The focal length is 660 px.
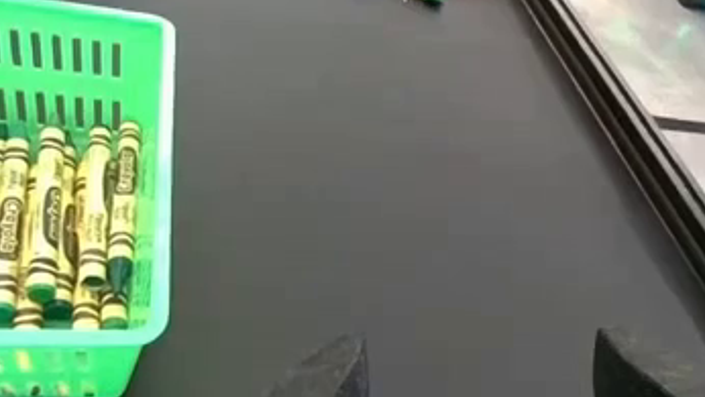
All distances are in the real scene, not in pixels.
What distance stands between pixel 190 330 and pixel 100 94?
101 mm

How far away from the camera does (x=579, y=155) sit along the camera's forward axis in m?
0.388

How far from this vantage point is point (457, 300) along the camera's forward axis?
0.933ft

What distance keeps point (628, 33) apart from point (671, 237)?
2482 mm

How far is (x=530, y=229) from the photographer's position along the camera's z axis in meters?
0.329

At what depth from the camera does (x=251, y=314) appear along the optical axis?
0.837ft

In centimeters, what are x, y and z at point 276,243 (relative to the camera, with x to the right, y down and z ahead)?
(-3.1, 1.9, 28.4)

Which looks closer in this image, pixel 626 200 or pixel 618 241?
pixel 618 241

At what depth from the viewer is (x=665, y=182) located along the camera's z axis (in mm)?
367

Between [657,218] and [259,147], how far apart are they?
22.1 centimetres

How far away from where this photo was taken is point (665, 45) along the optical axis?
258.4cm

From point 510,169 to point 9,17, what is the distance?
239 millimetres

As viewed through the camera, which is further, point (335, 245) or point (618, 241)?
point (618, 241)

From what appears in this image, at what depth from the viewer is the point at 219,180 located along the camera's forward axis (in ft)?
0.994

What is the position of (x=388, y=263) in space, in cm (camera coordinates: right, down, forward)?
(1.6, 2.9, 28.9)

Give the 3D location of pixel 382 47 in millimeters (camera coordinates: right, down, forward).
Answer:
(19, -92, 418)

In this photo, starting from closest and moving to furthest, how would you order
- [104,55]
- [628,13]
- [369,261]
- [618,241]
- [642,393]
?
[642,393] < [104,55] < [369,261] < [618,241] < [628,13]

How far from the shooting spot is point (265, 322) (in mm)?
253

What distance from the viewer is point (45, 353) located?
0.177 meters

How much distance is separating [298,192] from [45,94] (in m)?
0.107

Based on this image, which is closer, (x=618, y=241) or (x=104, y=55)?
(x=104, y=55)

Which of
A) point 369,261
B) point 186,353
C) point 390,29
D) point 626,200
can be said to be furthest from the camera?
point 390,29

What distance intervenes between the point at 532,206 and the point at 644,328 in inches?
3.31
